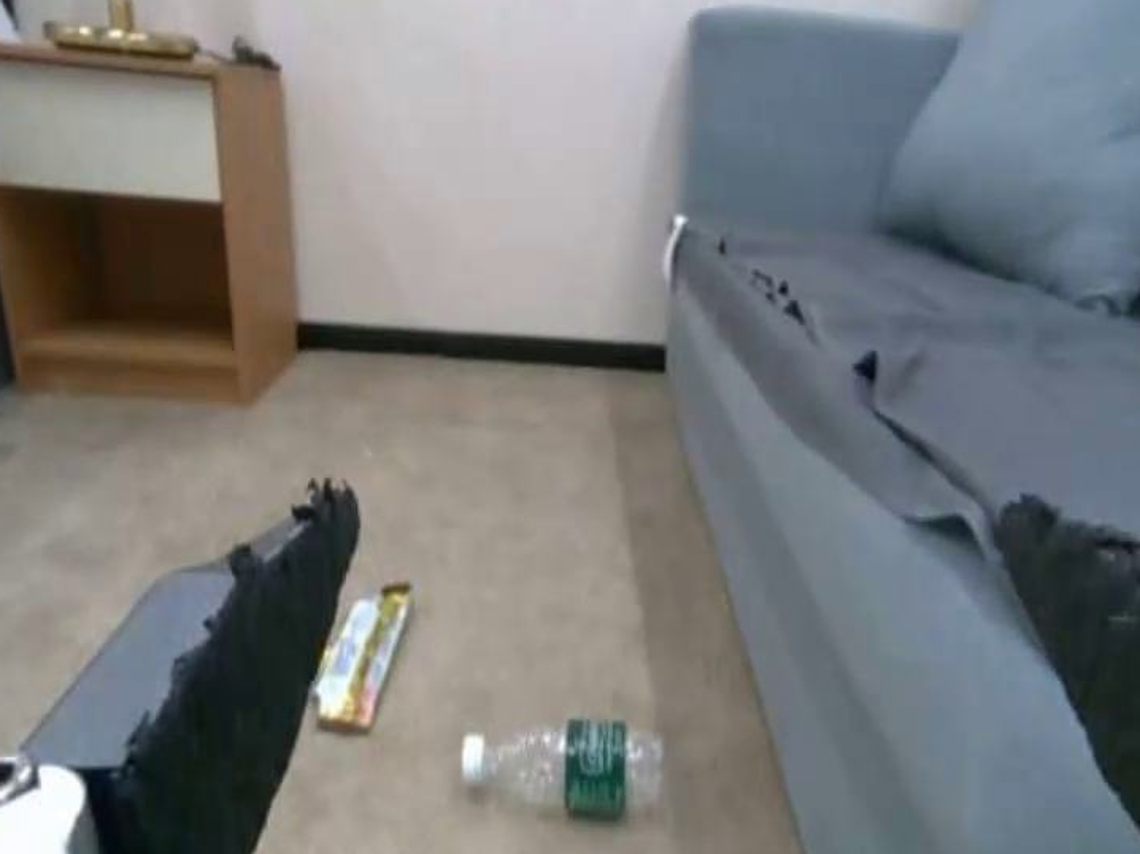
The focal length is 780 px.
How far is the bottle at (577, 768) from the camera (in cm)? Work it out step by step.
Actual size ≈ 18.5 cm
Opposite edges: (462, 763), (660, 772)
Apparent size = √((660 - 462)² + (772 - 763)²) = 198 px
Distance = focal length · actual size / apparent size = 780 · 18.5 / 198 = 72.9 cm
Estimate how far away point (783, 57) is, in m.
1.463
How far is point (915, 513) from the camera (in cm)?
45.1
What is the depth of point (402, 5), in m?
1.532
